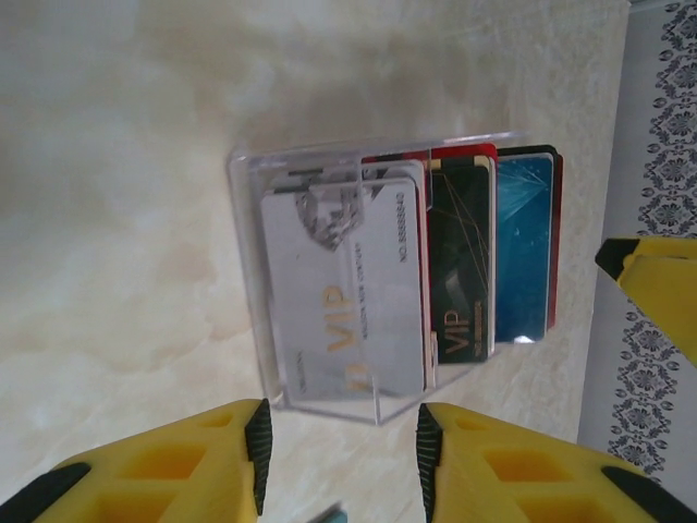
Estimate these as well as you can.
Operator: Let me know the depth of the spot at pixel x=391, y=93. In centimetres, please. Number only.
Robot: 22
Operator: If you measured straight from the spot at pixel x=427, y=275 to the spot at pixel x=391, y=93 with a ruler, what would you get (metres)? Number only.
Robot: 0.11
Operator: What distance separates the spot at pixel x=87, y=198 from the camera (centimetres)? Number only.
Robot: 12
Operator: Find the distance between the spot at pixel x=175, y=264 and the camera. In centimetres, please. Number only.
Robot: 14
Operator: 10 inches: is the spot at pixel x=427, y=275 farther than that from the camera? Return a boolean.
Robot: False
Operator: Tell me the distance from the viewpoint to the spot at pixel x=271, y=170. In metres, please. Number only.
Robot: 0.16
